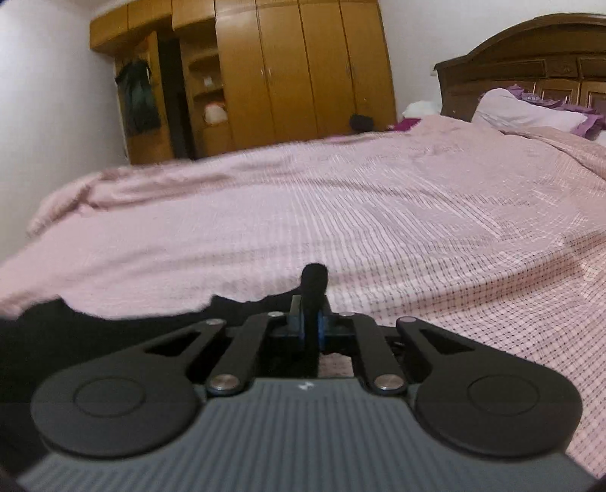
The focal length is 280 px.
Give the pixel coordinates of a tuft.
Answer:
[313, 278]

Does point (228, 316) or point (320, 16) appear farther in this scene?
point (320, 16)

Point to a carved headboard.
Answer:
(530, 76)

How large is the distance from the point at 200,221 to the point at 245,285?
265 millimetres

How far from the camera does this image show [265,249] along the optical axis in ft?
1.136

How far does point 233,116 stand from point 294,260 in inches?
102.67

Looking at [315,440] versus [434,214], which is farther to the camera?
[434,214]

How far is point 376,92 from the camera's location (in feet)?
8.345

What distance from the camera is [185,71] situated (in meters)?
2.700

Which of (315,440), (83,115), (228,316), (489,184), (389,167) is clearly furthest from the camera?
(83,115)

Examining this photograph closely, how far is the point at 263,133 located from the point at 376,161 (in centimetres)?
208.7

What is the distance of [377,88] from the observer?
2.525m

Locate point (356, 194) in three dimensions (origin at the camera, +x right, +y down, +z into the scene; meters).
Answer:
(0.088, -0.077, 0.511)

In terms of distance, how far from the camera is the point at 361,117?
257.6 centimetres

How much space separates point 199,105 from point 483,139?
3.025 m

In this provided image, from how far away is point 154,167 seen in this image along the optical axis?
0.995m

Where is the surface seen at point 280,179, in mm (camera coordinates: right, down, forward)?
(-73, -147, 709)

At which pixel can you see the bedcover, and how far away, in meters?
(379, 212), 0.411 meters

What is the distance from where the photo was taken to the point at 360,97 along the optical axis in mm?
2548

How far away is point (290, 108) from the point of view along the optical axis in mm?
2524
